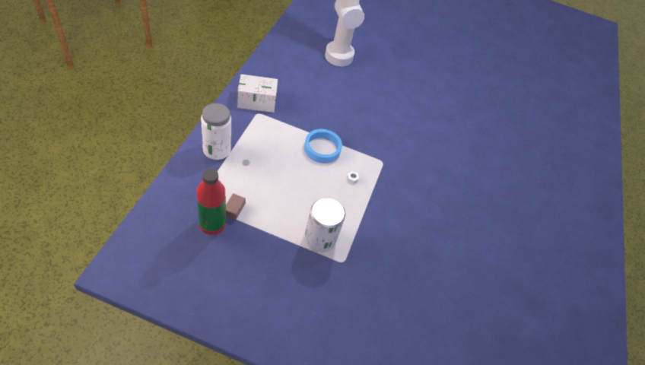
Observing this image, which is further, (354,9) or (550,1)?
(550,1)

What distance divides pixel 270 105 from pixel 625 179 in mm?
1995

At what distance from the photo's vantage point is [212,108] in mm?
1110

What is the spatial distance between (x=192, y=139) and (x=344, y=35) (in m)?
0.526

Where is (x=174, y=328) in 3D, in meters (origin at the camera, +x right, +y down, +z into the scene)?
(-0.282, 0.279, 0.941)

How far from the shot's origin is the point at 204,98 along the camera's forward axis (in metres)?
2.316

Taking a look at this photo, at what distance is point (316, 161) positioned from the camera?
1.236m

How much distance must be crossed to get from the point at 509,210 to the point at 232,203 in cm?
68.8

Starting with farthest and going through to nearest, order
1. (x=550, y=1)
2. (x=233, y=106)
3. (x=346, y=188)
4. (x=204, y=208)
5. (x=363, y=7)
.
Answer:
1. (x=550, y=1)
2. (x=363, y=7)
3. (x=233, y=106)
4. (x=346, y=188)
5. (x=204, y=208)

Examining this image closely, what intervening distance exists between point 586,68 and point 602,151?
1.267ft

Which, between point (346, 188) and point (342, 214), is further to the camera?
point (346, 188)

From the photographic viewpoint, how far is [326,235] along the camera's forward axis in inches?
40.36

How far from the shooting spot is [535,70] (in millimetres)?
1612

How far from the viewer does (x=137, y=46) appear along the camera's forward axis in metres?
2.455

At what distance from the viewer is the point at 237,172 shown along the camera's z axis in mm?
1179

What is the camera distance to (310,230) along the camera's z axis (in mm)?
1041

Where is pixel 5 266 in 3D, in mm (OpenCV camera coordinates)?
(-1091, 289, 1700)
